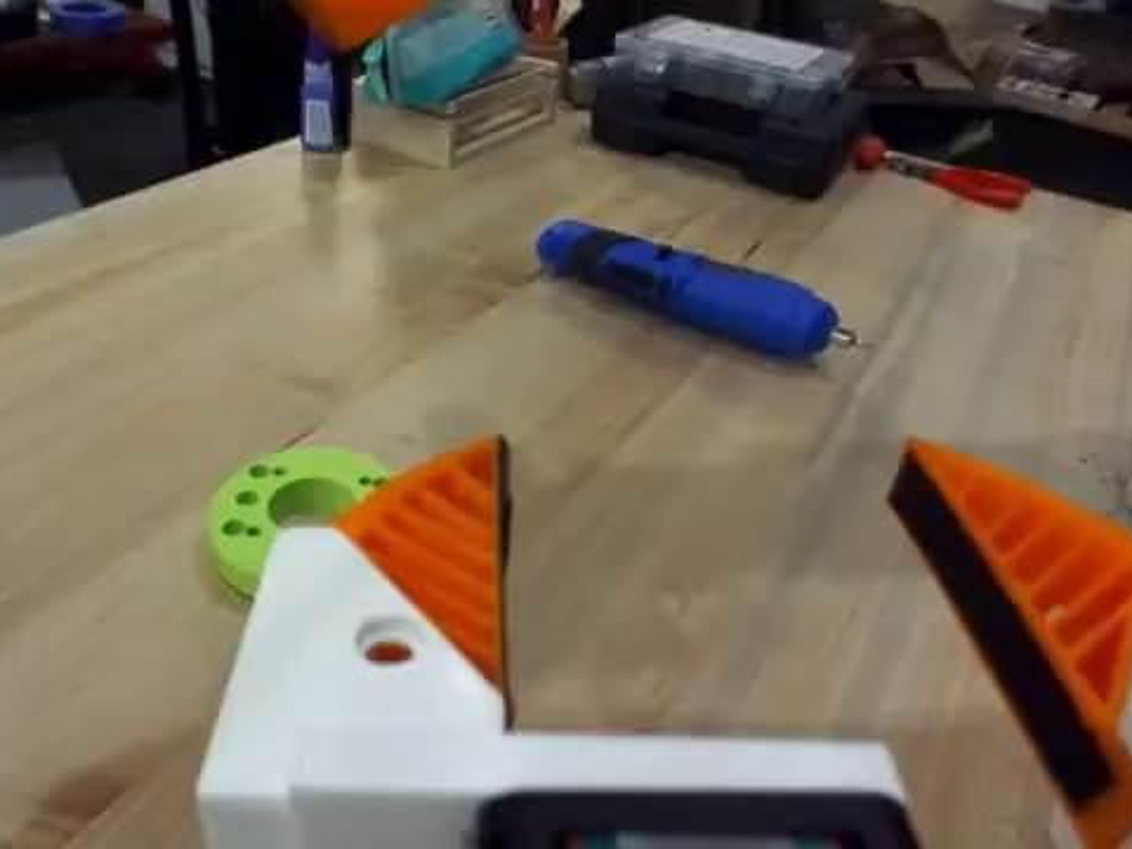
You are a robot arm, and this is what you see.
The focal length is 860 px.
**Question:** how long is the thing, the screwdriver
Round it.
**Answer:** It's about 22 cm long.

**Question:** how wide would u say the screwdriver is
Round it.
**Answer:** roughly 5 cm

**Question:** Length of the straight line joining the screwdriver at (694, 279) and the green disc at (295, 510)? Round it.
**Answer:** I'd say 30 cm.

